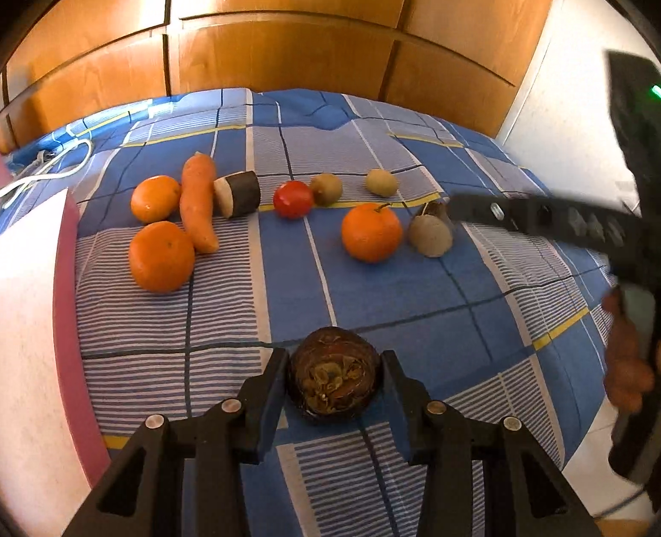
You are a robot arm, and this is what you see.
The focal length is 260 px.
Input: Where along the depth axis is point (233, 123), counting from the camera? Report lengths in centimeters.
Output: About 27 cm
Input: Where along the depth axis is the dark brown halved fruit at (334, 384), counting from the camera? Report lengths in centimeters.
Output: About 9 cm
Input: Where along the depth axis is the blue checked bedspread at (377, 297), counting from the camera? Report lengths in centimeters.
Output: About 16 cm
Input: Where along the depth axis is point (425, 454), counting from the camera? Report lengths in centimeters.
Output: About 6 cm
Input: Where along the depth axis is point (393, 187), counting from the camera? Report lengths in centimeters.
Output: About 22 cm
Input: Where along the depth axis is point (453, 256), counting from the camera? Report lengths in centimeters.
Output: About 19 cm
